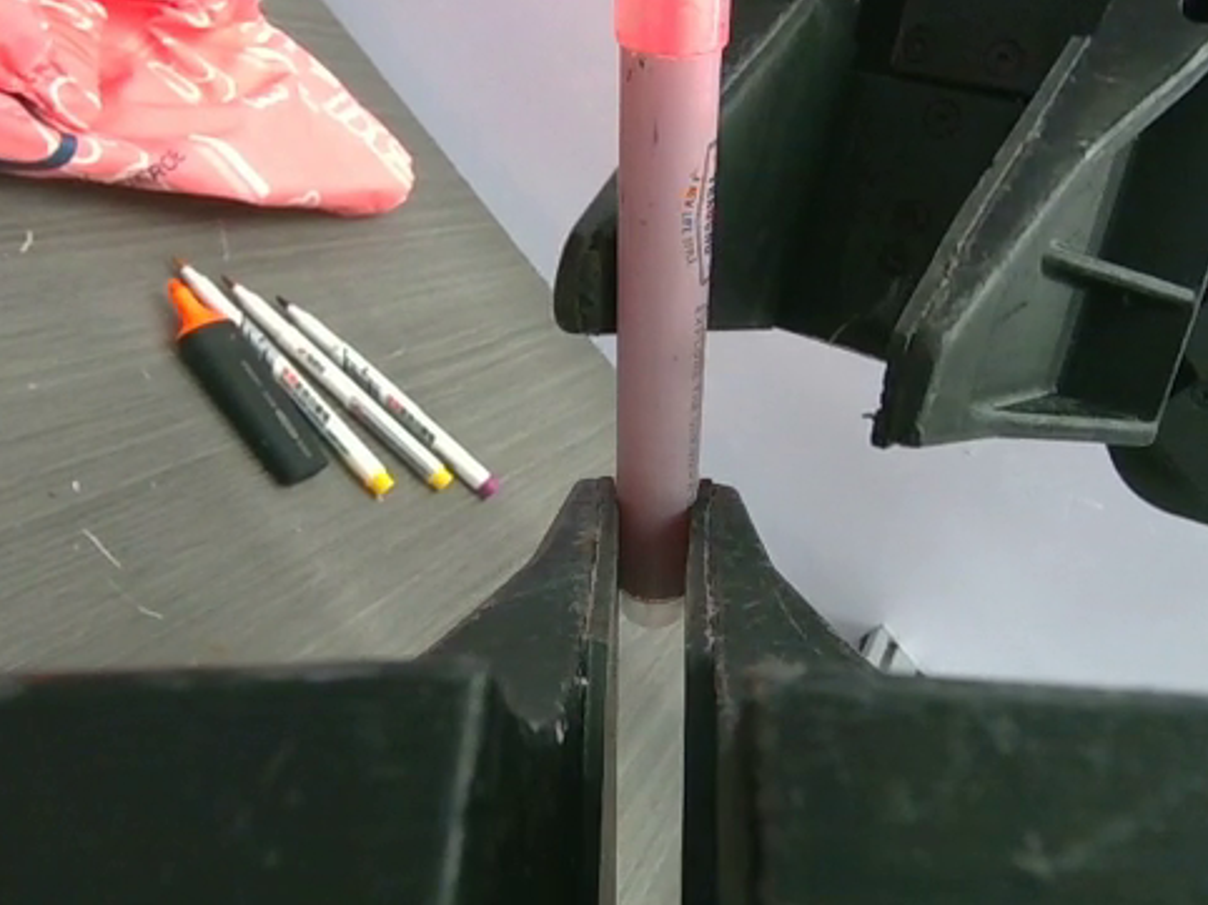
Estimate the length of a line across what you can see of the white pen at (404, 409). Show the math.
True size ≈ 13.4 cm
Opposite edges: (284, 298), (494, 492)
Apparent size = sqrt((494 - 284)^2 + (492 - 298)^2) = 286 px
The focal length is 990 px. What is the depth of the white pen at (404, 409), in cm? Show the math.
Distance = focal length * true size / apparent size = 990 * 13.4 / 286 = 46.4 cm
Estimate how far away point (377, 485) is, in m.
0.420
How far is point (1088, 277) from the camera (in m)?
0.143
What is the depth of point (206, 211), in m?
0.459
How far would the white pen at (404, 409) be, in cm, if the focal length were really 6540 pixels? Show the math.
Distance = focal length * true size / apparent size = 6540 * 13.4 / 286 = 306.4 cm
